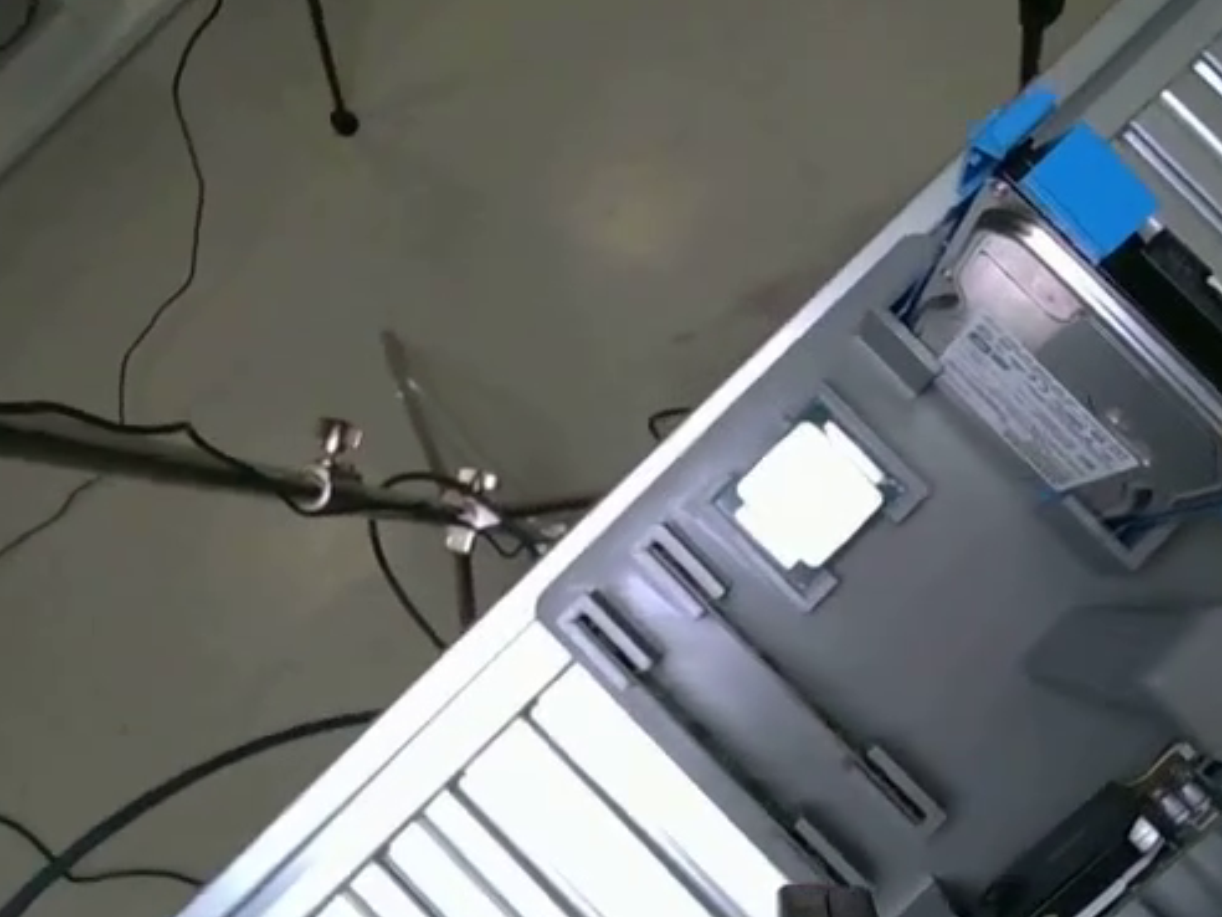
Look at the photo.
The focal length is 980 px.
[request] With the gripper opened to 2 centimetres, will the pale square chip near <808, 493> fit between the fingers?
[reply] nope
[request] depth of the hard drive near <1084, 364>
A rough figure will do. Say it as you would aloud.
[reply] twenty-five centimetres
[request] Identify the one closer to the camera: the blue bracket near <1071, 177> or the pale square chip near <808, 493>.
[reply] the blue bracket
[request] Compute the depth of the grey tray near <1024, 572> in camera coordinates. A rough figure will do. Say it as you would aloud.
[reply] thirty-six centimetres
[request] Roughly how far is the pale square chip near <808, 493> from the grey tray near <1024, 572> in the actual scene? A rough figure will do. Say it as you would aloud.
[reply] nine centimetres
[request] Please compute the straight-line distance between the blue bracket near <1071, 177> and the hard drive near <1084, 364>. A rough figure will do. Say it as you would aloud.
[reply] five centimetres
